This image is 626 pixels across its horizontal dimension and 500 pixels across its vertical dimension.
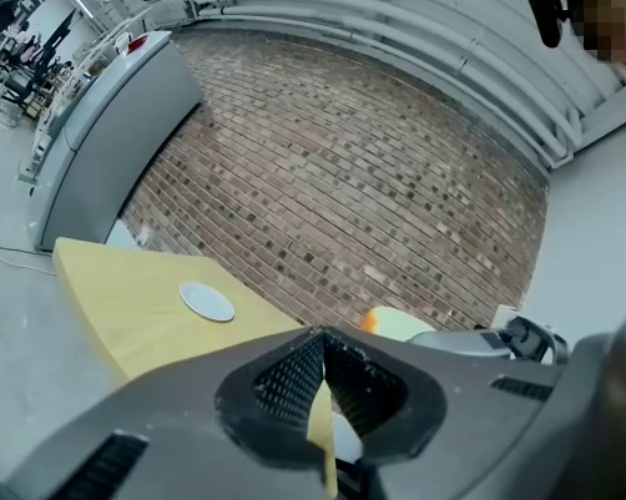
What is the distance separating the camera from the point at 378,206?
0.952 metres

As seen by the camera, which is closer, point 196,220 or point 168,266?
point 168,266

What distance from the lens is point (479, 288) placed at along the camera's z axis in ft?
2.848

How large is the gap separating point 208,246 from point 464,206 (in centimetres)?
152.6

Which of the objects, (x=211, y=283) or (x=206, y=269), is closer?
(x=211, y=283)

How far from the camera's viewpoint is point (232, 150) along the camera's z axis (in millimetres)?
1063

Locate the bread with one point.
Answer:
(394,322)

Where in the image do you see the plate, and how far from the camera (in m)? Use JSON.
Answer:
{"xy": [208, 302], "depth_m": 0.470}

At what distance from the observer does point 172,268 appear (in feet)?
1.648

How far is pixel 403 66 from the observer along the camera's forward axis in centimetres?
101.3

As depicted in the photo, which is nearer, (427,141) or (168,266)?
(168,266)

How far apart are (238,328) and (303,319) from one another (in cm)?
52.2

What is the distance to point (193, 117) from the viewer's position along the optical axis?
3.733 ft

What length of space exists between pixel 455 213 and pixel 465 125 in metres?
0.742

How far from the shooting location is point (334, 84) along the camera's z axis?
1.046 metres

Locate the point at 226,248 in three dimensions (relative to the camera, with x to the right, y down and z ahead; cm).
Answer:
(-48.5, -0.2, 101.1)

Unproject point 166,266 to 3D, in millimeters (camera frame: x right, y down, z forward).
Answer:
(-436, 56, 490)

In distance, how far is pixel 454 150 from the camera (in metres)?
0.935

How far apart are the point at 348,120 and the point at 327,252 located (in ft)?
2.762
